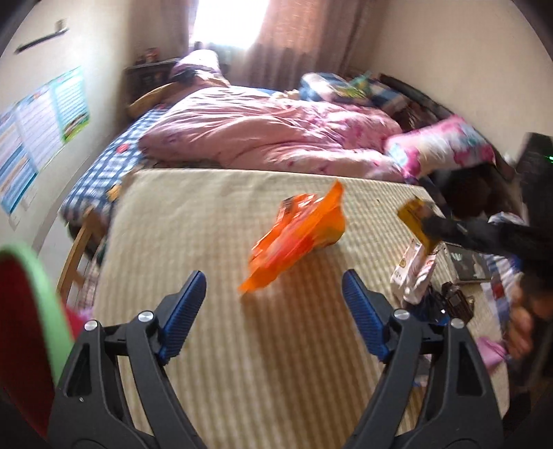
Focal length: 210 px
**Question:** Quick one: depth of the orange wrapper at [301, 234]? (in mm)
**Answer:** 142

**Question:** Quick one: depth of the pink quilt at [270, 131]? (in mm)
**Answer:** 835

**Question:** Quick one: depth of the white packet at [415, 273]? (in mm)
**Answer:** 185

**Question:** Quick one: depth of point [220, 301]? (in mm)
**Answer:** 171

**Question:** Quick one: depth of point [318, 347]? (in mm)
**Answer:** 156

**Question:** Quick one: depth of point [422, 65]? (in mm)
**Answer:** 1220

